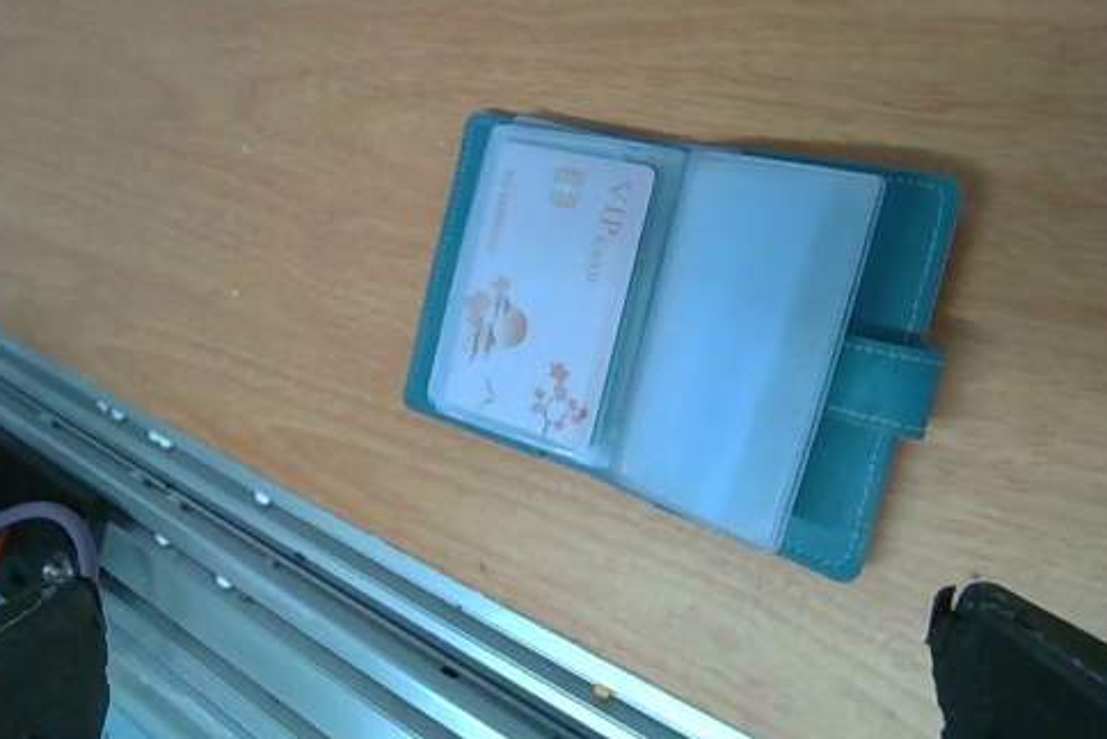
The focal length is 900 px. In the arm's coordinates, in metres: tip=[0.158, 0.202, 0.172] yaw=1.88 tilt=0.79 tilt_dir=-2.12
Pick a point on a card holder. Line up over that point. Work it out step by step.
Card holder: pixel (886, 376)
Going straight down, the gripper lands at: (860, 507)
Gap right in the image ≈ 0.009 m
Gap up in the image ≈ 0.032 m
Image right, in the arm's axes = (cos(yaw), sin(yaw)) = (cos(1.88), sin(1.88)) = (-0.304, 0.953)
Image up, in the arm's axes = (-sin(yaw), cos(yaw)) = (-0.953, -0.304)
Move = gap right × image right + gap up × image up = 0.009 × (-0.304, 0.953) + 0.032 × (-0.953, -0.304) = (-0.033, -0.001) m
New position = tip + move = (0.158, 0.202) + (-0.033, -0.001) = (0.125, 0.201) m
Distance to move = √((-0.033)² + (-0.001)²) = 0.033 m
Lined up already (within 0.02 m)? 0.033 ≥ 0.02, so no
